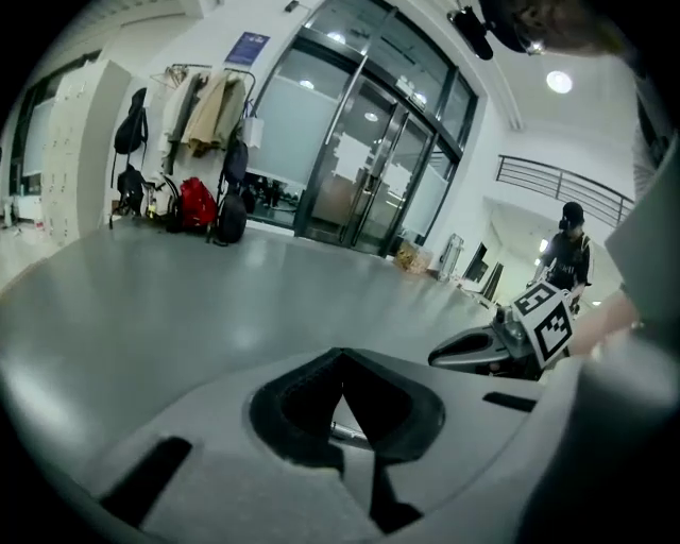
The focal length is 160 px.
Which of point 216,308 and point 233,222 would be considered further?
point 233,222

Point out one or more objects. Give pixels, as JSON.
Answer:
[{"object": "wand", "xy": [349, 434]}]

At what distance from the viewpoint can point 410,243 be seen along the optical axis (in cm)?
283.5

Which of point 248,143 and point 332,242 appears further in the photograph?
point 332,242

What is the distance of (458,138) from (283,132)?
3677 mm

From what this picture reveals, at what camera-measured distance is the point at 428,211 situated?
3.106 meters

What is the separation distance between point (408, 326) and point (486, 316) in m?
2.421

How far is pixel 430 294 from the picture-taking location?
6.897 feet

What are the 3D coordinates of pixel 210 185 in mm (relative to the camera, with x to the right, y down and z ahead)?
(-1299, -847, 1233)

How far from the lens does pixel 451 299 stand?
234.1cm

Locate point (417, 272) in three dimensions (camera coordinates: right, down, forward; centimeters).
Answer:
(150.8, 5.3, 298.9)

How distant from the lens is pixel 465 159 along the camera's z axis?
2.548 m

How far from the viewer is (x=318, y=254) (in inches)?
73.73

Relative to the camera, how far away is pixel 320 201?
2135 mm

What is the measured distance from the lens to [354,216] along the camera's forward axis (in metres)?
2.457

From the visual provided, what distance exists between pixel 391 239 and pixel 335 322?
2.418 m

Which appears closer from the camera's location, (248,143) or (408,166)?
(248,143)

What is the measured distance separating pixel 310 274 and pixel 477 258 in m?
6.728
